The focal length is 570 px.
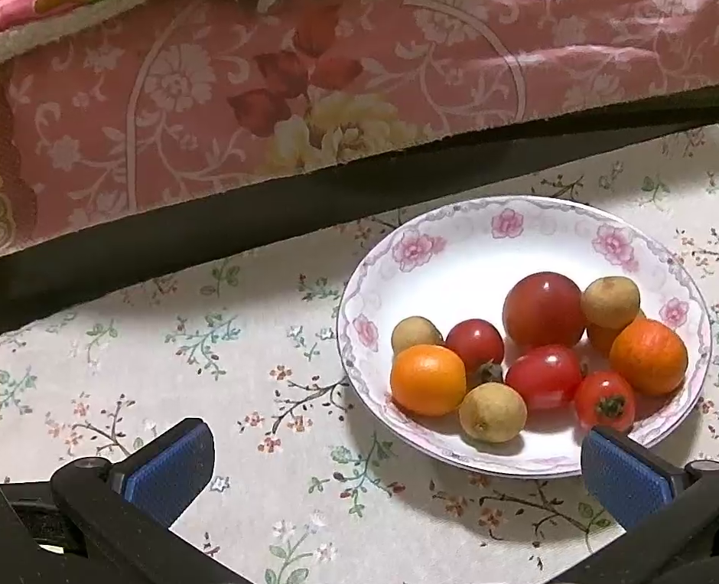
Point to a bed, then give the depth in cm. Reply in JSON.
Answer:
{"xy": [404, 48], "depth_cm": 32.0}

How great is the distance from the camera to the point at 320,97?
32.5 centimetres

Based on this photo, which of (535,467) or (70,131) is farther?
(70,131)

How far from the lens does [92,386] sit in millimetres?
307

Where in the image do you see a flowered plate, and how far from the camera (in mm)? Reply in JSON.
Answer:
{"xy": [526, 232], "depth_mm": 329}

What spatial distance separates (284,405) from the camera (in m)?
0.286

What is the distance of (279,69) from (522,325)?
197 mm

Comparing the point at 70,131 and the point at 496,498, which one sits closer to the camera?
the point at 496,498

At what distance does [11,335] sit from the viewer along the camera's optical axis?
336mm

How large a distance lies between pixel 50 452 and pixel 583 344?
0.288 metres

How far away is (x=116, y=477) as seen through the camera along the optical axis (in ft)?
0.324

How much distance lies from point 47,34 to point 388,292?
25.7 cm

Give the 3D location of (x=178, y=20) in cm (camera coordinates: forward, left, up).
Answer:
(29.9, 10.9, 15.9)

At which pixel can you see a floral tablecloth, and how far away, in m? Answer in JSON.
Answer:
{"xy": [98, 362], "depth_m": 0.319}

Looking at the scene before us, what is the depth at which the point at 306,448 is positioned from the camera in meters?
0.265

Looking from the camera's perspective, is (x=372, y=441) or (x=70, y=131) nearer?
(x=372, y=441)

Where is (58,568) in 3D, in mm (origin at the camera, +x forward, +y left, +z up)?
(62, 41, -36)

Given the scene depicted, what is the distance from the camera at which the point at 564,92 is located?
33.6 cm

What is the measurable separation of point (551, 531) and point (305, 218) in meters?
0.240

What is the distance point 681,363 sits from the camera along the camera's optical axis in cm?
21.8
